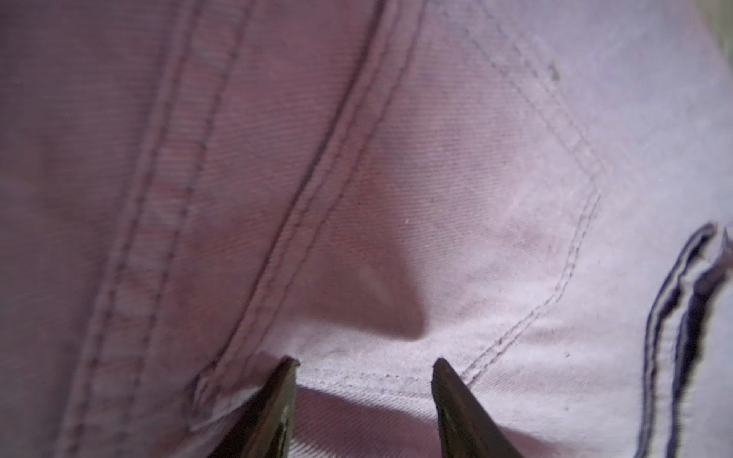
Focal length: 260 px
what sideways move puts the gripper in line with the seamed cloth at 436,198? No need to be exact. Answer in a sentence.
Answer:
I need to move sideways to line up with the seamed cloth at 436,198, and the move is 3 cm to the right.
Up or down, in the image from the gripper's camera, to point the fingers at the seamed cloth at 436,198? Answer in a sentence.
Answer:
For the fingers to point right at the seamed cloth at 436,198, the wrist-cam view says move up.
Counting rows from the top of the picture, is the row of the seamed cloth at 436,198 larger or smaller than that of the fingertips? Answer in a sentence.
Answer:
The row number is smaller for the seamed cloth at 436,198.
